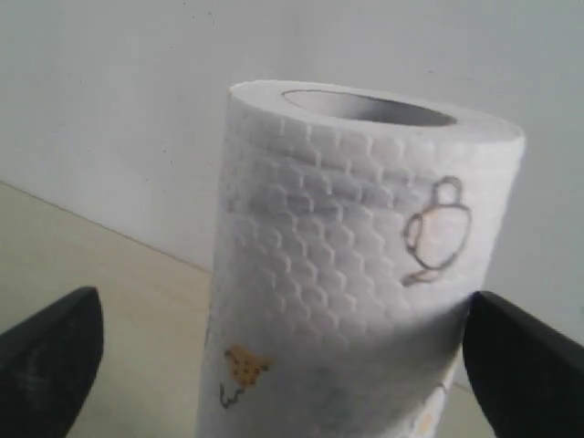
What's the depth of the spot at (484, 109) in this frame?
=> About 12 inches.
Depth check: which is nearer the camera, the spot at (469, 317) or the spot at (140, 106)?
=> The spot at (469, 317).
The spot at (396, 230) — depth?
=> About 4 inches.
How far does the camera sit from the spot at (408, 72)?
=> About 13 inches.
Estimate how far from the lens the spot at (30, 420) is.
=> About 3 inches.
camera to the spot at (512, 353) distance pls
=> About 4 inches.
